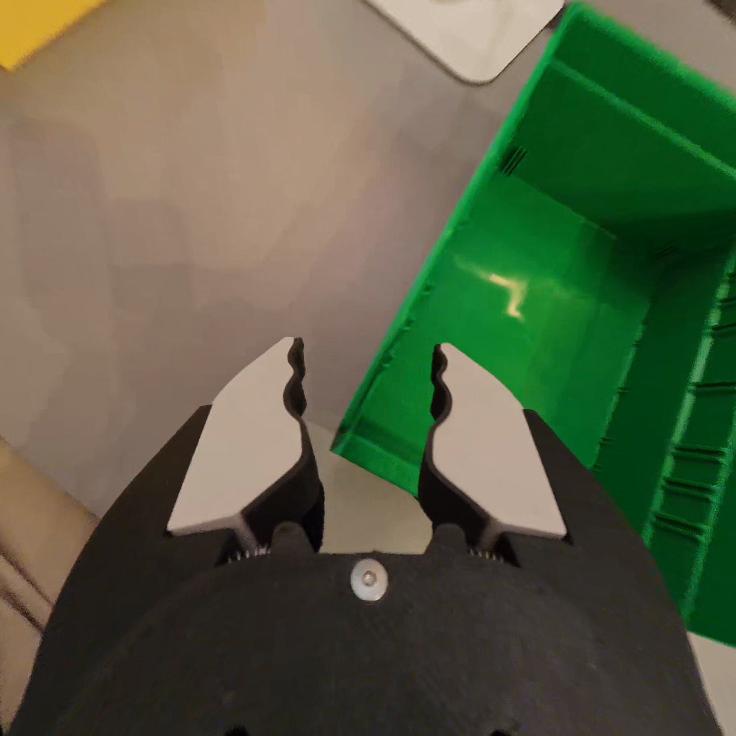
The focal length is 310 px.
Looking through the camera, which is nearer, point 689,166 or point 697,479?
point 697,479

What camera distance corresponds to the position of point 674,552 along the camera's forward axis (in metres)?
0.178

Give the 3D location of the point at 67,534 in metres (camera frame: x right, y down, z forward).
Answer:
(-0.197, 0.109, 0.203)

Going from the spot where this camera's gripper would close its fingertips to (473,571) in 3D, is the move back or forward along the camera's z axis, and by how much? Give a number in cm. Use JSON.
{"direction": "back", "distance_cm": 9.3}

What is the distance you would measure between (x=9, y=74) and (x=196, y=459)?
0.372m

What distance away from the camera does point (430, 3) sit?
0.291 meters

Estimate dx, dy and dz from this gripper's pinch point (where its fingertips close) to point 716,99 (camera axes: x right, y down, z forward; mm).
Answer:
(204, -148, 38)

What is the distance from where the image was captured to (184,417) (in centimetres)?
21.6

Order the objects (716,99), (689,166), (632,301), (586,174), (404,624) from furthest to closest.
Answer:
(632,301) → (586,174) → (689,166) → (716,99) → (404,624)

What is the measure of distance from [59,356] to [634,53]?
40.9 cm

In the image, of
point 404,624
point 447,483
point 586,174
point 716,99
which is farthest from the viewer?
point 586,174

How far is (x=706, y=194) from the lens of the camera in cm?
22.2

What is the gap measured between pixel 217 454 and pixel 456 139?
0.326 metres

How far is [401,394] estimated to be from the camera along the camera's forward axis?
236mm

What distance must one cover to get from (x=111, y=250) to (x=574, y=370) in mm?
372

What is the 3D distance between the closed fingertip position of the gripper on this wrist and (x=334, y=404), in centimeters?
9.8

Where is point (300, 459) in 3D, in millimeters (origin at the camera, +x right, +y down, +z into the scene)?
(-16, 22, 73)

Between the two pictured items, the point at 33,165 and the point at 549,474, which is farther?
the point at 33,165

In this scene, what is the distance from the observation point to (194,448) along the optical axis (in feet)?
0.249

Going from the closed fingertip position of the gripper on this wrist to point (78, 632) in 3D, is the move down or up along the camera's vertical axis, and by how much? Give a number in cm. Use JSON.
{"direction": "down", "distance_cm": 5.0}

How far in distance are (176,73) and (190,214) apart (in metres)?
0.124

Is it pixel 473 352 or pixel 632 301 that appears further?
pixel 632 301

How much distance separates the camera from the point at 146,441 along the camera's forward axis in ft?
0.690

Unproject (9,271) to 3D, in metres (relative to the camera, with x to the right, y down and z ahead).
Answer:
(-0.249, -0.067, 0.214)

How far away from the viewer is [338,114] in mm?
266

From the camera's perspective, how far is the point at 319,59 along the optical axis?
27.1 centimetres

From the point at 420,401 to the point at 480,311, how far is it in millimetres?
91
